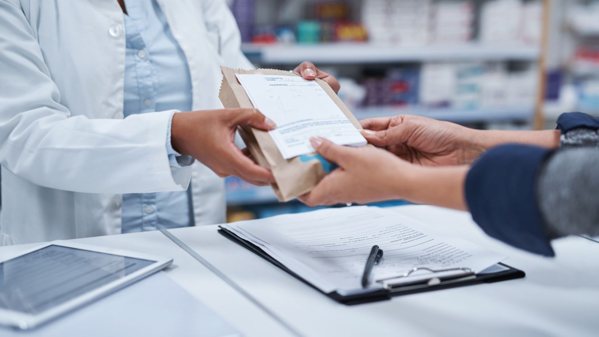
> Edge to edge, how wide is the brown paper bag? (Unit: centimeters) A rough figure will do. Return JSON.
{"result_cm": 13}
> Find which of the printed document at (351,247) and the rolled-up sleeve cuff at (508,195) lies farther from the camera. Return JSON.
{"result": "printed document"}
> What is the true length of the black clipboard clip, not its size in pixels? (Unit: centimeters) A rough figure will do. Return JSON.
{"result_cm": 11}
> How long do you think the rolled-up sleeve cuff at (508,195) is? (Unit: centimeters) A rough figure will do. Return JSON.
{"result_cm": 10}
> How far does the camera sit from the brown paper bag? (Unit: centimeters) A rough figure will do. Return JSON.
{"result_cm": 94}
